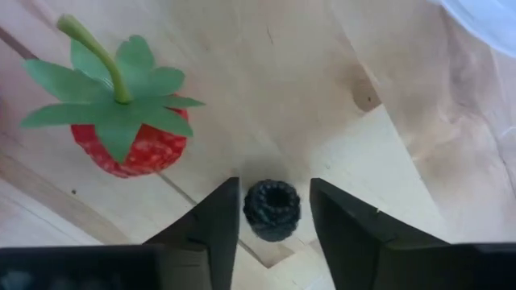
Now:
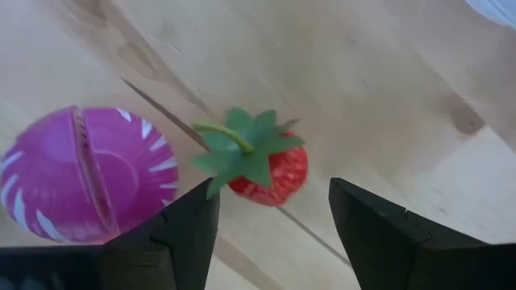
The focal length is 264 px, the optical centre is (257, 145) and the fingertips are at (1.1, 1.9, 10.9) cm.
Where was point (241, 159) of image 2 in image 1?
[108, 104]
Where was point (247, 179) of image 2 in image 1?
[96, 133]
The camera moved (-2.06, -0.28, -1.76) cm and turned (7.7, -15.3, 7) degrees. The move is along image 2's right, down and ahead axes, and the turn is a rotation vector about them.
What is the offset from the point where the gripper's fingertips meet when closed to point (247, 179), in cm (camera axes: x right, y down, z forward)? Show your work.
In image 1: (96, 133)
Lens distortion: small
With the camera's turn undone = (96, 133) rotated by (-7.7, 15.3, -7) degrees = (182, 182)
Disparity in x = 182 - 247 = -65 px
Pixels from centre = 182 - 257 = -75 px
Depth = (focal length * move right - pixels from centre * move ahead) / disparity = (264 * (-2.06) - (-75) * (-1.76)) / (-65) = (-543.84 - 132) / (-65) = -675.84 / (-65) = 10.4 cm
Right of the camera = (x - centre x) * depth / focal length = (247 - 257) * 10.4 / 264 = -0.4 cm
Down from the camera = (y - centre y) * depth / focal length = (179 - 145) * 10.4 / 264 = 1.3 cm
From the fingertips = (right, down, depth) - fingertips = (-0.4, 1.3, 10.4) - (1.1, 1.9, 10.9) = (-1.5, -0.6, -0.5) cm
Between the fingers? yes
